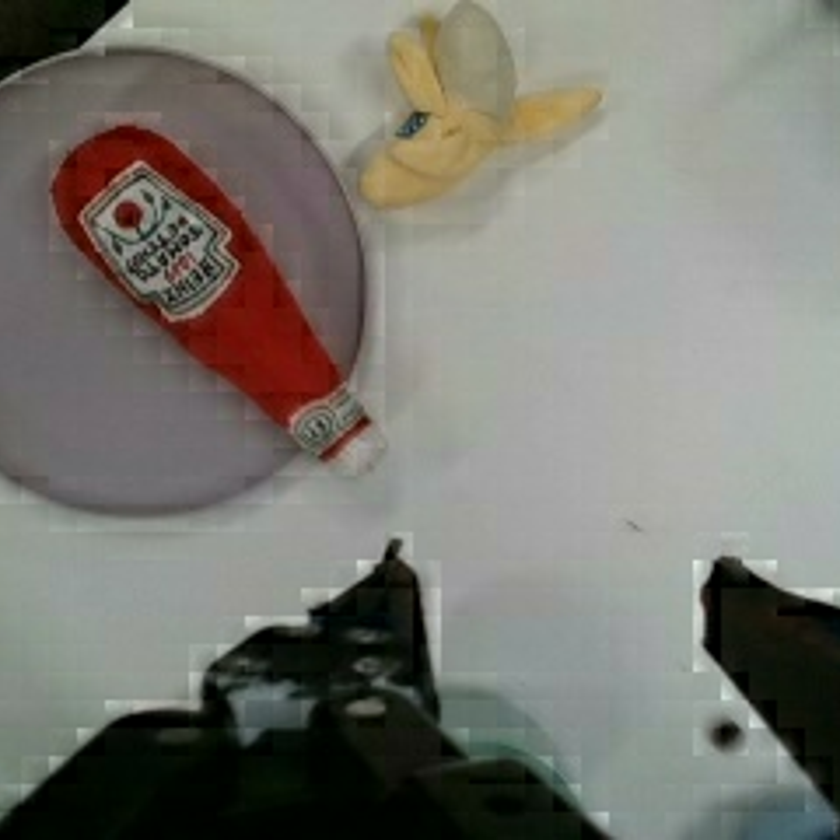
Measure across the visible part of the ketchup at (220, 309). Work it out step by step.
Real size ≈ 5.8 cm
Edge pixels: (186, 344), (270, 260)
Size in pixels = √((270 - 186)² + (344 - 260)²) = 119 px
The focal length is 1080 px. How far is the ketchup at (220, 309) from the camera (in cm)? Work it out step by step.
Depth = focal length · real size / size in pixels = 1080 · 5.8 / 119 = 52.6 cm
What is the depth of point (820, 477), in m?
0.596
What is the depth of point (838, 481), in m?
0.596
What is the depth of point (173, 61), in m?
0.553
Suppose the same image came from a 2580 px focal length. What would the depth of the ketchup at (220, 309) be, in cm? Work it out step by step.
Depth = focal length · real size / size in pixels = 2580 · 5.8 / 119 = 125.7 cm
